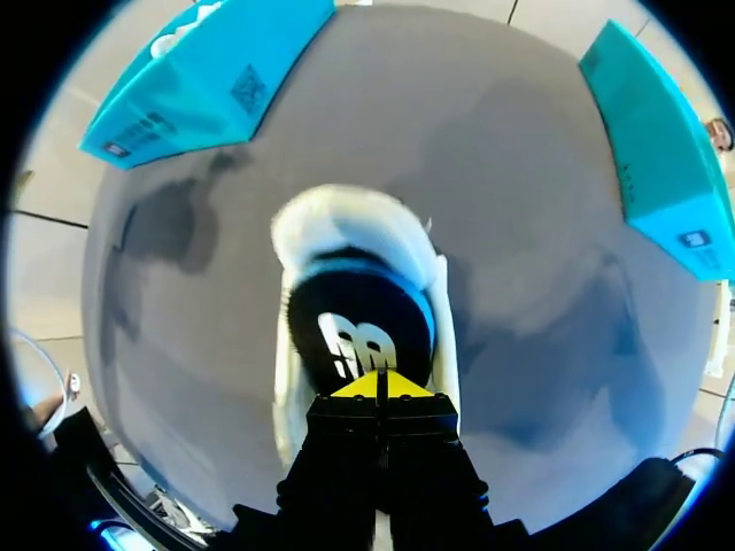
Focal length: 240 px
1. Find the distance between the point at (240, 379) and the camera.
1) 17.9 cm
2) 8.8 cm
1) 17.9 cm
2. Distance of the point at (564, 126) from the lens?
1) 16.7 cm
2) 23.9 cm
1) 16.7 cm
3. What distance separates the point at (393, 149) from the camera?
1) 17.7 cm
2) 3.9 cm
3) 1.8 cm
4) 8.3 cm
1) 17.7 cm
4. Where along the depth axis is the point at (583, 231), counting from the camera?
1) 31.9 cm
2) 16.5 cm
2) 16.5 cm
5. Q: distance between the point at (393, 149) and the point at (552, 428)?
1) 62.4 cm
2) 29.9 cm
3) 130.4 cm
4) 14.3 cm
2) 29.9 cm
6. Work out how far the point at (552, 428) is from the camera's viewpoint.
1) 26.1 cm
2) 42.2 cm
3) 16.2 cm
3) 16.2 cm
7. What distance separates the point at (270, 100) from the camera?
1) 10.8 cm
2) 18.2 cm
2) 18.2 cm
